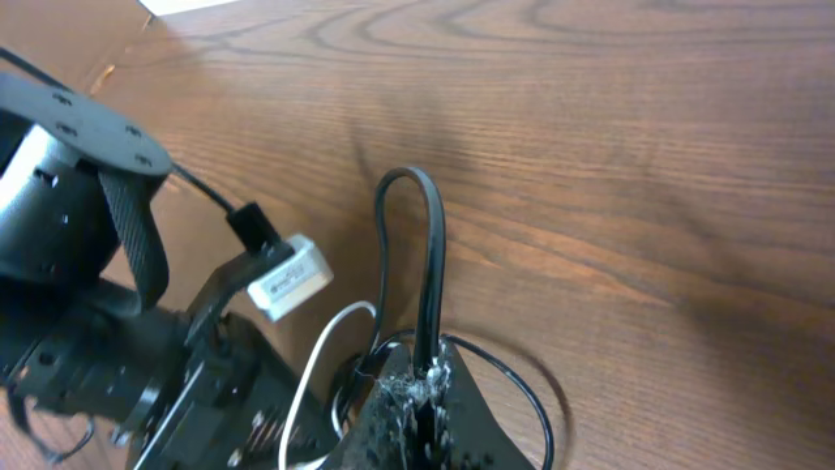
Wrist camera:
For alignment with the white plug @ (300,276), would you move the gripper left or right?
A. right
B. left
B
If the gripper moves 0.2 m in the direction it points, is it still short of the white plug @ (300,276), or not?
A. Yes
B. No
B
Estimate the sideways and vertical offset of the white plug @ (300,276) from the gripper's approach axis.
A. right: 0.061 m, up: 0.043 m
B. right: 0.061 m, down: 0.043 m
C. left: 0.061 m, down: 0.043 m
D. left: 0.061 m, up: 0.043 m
C
